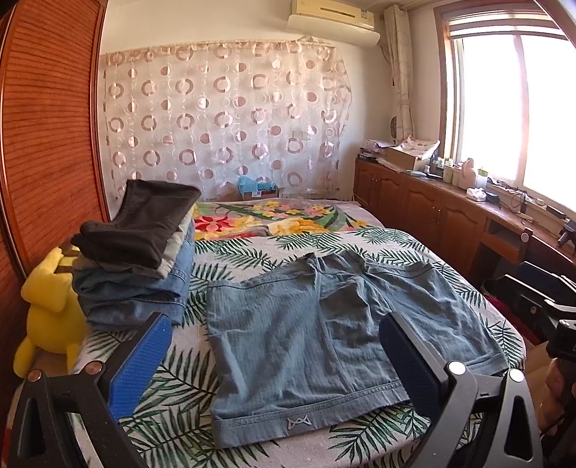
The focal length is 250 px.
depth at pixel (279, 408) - 0.2 meters
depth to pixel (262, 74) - 1.8 meters
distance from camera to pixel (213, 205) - 1.4 meters
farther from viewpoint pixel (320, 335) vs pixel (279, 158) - Pixel (279, 158)
